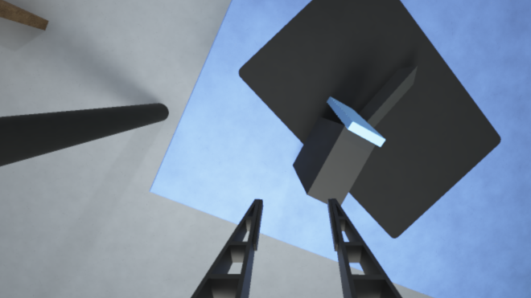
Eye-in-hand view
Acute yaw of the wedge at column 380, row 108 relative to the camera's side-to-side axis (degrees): 49 deg
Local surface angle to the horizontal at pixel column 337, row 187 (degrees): 0 deg
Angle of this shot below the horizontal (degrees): 78 deg
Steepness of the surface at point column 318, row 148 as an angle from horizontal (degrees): 90 deg
